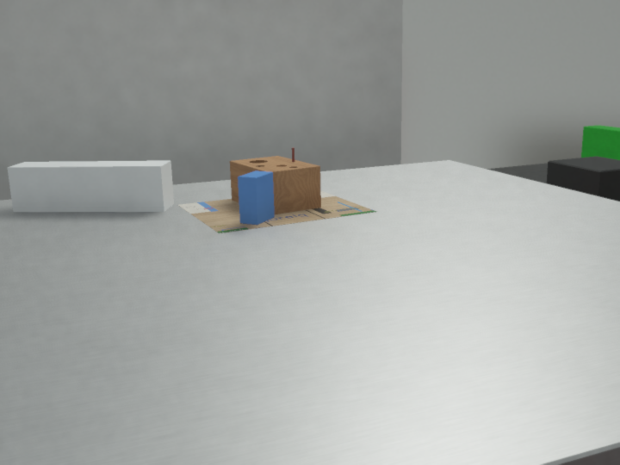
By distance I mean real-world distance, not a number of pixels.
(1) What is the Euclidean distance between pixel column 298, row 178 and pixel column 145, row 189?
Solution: 25 centimetres
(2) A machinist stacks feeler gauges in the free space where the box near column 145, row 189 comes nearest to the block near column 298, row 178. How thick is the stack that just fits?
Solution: 10 centimetres
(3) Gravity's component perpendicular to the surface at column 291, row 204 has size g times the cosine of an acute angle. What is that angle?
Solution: 90°
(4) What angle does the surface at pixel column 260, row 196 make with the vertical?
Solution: 0°
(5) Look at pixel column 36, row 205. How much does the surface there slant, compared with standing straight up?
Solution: 0°
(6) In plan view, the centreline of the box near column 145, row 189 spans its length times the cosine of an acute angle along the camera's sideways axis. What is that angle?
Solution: 5°
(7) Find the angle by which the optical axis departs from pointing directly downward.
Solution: 75°
